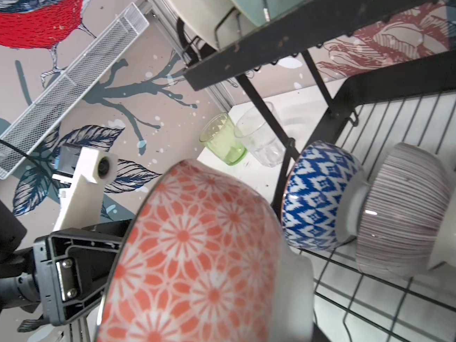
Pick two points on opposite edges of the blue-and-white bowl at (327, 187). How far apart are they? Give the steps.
Actual size ≈ 10.0 cm
Opposite edges: (310, 249), (338, 147)
Size in pixels = √((338 - 310)² + (249 - 147)²) = 106 px
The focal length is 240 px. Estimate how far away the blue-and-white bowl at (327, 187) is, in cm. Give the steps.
Distance = focal length · actual size / size in pixels = 240 · 10.0 / 106 = 22.6 cm
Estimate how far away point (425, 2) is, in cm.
7.7
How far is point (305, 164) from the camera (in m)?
0.229
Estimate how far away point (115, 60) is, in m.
0.571
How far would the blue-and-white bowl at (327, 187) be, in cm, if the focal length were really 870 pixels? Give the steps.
Distance = focal length · actual size / size in pixels = 870 · 10.0 / 106 = 82.1 cm
